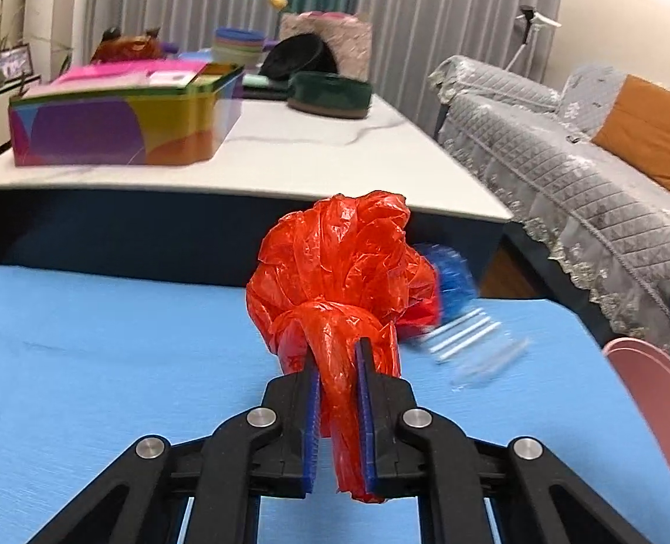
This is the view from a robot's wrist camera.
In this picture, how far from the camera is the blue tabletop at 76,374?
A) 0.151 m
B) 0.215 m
B)
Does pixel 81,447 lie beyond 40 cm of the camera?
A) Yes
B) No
B)
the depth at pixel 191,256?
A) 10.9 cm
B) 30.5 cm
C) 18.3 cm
B)
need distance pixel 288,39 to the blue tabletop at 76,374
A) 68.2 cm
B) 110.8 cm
A)
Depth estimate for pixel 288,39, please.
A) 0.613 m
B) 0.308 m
A)
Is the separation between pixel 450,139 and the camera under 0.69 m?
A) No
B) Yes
A)
